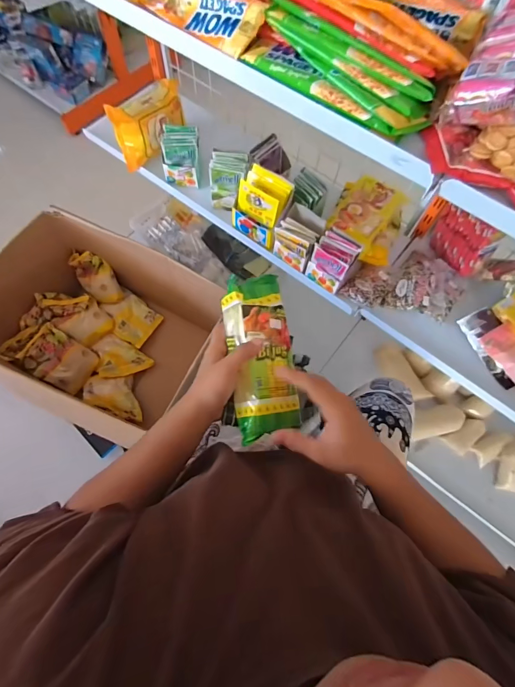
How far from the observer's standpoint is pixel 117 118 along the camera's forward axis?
2.688ft

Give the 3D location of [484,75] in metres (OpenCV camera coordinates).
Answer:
(0.255, -0.301, 0.405)

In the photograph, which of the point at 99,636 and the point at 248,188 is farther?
the point at 248,188

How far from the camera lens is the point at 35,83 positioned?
1587 millimetres

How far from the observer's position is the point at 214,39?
536 millimetres

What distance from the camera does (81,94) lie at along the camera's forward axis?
1591 millimetres

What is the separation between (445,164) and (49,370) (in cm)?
111.4

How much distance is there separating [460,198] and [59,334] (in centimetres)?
105.7

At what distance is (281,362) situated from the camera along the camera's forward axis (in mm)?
464

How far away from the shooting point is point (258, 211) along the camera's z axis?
0.778 meters

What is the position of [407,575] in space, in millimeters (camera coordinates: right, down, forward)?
(121, 187, 290)

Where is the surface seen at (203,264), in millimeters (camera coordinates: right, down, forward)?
(-177, -257, 1171)

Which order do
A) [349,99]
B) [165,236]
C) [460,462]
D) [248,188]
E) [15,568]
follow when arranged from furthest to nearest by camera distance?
[165,236], [460,462], [248,188], [349,99], [15,568]

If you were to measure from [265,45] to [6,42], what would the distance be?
1.883 m

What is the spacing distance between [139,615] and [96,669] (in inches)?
1.16

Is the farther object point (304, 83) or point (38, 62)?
point (38, 62)

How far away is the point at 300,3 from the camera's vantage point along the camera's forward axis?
0.468 m

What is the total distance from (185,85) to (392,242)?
74.9cm

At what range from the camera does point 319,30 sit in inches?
18.36

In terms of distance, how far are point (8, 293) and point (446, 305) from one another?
43.70 inches

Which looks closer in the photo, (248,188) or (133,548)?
(133,548)

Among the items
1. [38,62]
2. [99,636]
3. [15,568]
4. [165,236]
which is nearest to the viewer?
[99,636]

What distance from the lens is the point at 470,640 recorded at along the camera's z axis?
24.7 centimetres
